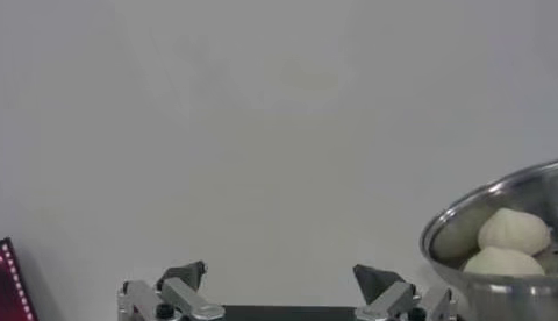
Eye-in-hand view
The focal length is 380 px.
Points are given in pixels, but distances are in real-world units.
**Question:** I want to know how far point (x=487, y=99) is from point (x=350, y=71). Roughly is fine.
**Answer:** about 246 millimetres

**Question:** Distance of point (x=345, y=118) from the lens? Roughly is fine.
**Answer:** about 720 millimetres

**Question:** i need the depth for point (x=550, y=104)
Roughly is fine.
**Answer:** about 684 millimetres

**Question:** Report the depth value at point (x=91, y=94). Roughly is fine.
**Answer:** about 765 millimetres

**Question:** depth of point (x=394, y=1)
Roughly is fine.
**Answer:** about 695 millimetres

